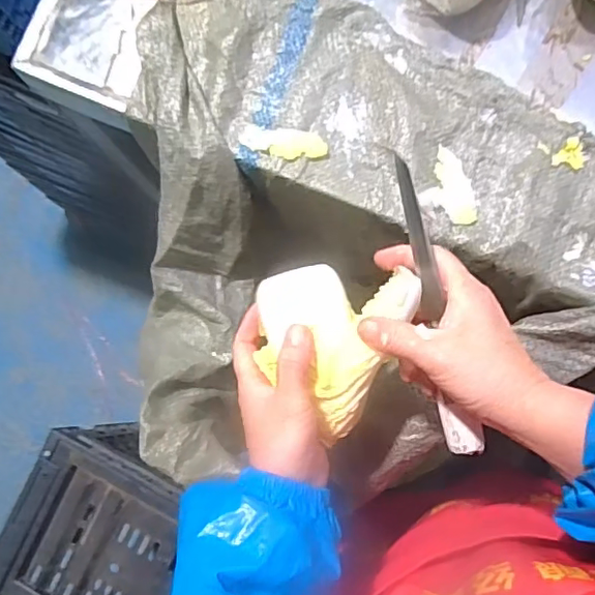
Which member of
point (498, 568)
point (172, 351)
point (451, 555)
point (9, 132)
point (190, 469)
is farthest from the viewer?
point (9, 132)

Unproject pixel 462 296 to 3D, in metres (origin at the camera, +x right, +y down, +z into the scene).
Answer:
(0.102, 0.003, 0.374)

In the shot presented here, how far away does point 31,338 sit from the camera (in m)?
1.32

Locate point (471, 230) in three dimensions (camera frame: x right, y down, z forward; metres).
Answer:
(0.139, -0.049, 0.492)

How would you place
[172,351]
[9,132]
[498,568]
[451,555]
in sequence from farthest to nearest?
[9,132]
[172,351]
[451,555]
[498,568]

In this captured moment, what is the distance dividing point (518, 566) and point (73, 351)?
3.770ft

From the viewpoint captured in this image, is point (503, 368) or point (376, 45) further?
point (376, 45)

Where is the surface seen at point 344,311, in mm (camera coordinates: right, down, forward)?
(31, 13, 409)

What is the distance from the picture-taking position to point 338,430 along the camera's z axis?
1.359 ft

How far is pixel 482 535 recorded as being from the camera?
41.1 centimetres

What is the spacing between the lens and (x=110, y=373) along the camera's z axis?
125.7cm

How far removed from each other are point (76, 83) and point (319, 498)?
1.371 feet

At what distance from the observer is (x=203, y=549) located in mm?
326

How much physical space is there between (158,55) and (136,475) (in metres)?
0.46

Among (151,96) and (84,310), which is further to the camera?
(84,310)

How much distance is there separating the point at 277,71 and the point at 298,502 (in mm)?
360

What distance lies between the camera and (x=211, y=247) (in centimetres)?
58.3

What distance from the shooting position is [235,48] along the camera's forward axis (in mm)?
524

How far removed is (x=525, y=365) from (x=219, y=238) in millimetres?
323

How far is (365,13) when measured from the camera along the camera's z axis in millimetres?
531

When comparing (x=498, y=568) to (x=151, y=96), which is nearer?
(x=498, y=568)

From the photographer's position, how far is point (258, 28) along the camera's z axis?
52.9cm

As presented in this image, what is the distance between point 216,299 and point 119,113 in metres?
0.19
